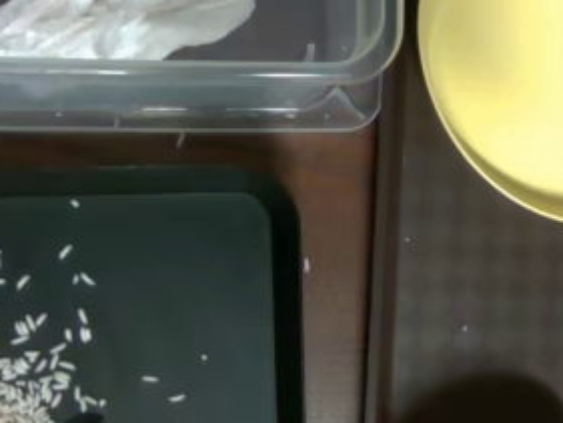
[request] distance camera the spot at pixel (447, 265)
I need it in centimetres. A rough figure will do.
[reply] 31 centimetres
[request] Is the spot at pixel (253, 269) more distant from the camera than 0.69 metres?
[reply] No
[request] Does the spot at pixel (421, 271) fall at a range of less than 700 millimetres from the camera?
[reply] Yes
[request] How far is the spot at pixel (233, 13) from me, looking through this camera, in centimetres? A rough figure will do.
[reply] 28 centimetres
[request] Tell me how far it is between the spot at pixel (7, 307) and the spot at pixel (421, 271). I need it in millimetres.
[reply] 185 millimetres
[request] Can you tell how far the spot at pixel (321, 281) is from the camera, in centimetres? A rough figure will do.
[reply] 31 centimetres
